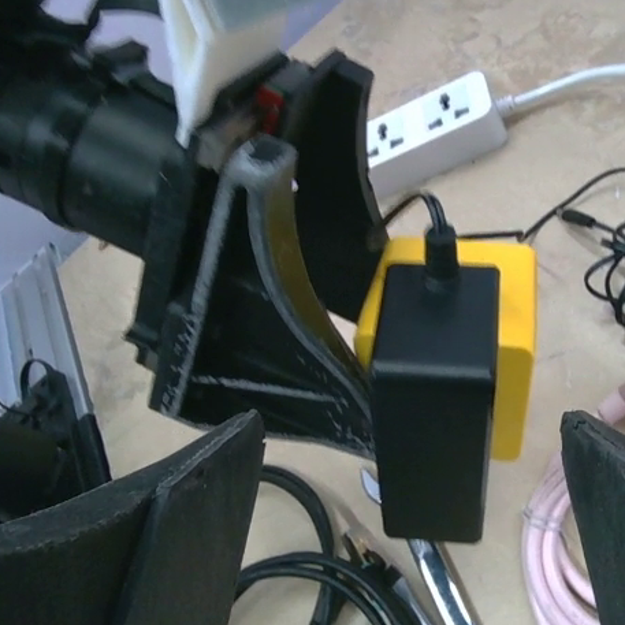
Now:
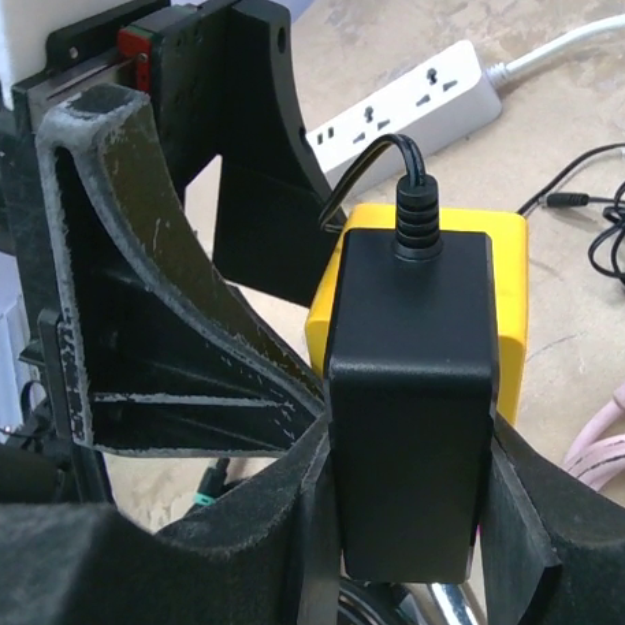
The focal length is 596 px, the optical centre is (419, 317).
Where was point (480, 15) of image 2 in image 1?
[491, 46]
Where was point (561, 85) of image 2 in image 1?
[563, 121]
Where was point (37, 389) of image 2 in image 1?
[36, 368]
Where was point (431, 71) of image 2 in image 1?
[444, 97]
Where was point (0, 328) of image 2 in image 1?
out of view
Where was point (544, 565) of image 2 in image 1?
on the gripper
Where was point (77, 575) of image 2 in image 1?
on the gripper
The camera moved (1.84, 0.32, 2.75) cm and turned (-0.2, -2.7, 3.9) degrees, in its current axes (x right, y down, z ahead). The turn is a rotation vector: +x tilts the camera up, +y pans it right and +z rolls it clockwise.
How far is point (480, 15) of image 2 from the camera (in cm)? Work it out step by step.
Same point in image 1: (491, 46)
Lens distortion: small
With the camera's turn undone = (491, 46) rotated by (0.2, 2.7, -3.9) degrees = (501, 37)
Shift in y = 37 - 15 = 22 px
Pixels from centre = 37 - 317 = -280 px
Depth = (focal length * move down - pixels from centre * move ahead) / shift = (596 * 0.32 - (-280) * 2.75) / 22 = (190.72 - (-770)) / 22 = 960.72 / 22 = 43.7 cm
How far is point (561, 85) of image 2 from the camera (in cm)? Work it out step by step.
Same point in image 1: (563, 121)
Lens distortion: small
With the camera's turn undone = (563, 121) rotated by (0.2, 2.7, -3.9) degrees = (579, 106)
Shift in y = 106 - 85 = 21 px
Pixels from centre = 106 - 317 = -211 px
Depth = (focal length * move down - pixels from centre * move ahead) / shift = (596 * 0.32 - (-211) * 2.75) / 21 = (190.72 - (-580.25)) / 21 = 770.97 / 21 = 36.7 cm
